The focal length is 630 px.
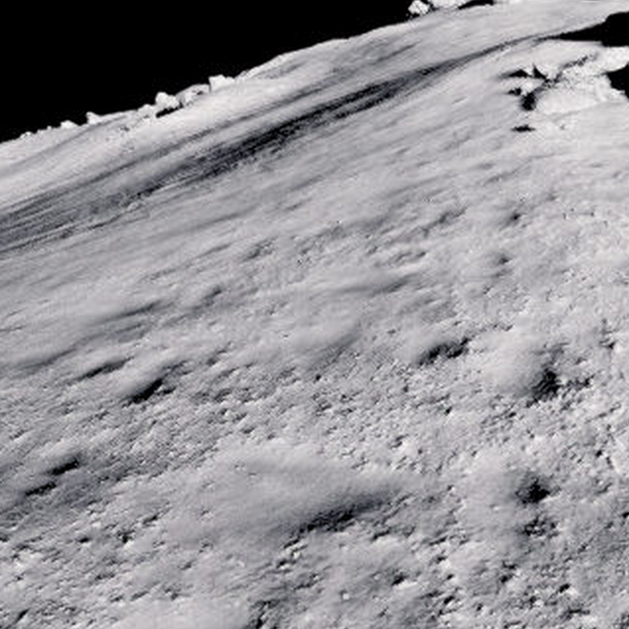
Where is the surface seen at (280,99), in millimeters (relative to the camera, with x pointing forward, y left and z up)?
(44616, 2554, 15724)

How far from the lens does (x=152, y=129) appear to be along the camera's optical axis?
4398 cm

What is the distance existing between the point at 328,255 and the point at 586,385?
482 centimetres

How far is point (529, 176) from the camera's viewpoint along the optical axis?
11068mm

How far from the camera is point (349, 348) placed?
725cm

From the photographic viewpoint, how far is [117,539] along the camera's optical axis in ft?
16.2

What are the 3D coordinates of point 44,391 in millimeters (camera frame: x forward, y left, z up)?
(7616, 3387, -946)

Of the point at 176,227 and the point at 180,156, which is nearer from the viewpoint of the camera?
the point at 176,227

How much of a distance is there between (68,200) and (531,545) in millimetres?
29108

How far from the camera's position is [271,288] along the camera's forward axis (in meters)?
9.34

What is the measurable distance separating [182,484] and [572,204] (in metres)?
7.05

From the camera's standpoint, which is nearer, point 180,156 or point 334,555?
point 334,555

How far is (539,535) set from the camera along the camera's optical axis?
15.0ft

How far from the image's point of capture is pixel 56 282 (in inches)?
476

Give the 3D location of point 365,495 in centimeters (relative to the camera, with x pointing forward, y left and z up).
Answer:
(514, -36, -137)

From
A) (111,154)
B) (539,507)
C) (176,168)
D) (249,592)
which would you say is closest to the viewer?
(249,592)

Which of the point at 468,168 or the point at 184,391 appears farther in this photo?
the point at 468,168

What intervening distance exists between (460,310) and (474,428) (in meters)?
2.11

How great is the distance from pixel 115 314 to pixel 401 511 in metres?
6.32

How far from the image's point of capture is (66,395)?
7429 millimetres

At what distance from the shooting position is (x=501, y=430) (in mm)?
5635

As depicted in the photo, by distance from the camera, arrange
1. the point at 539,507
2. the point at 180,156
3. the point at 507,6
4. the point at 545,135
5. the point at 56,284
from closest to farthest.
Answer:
1. the point at 539,507
2. the point at 56,284
3. the point at 545,135
4. the point at 180,156
5. the point at 507,6

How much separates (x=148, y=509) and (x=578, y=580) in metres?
3.11
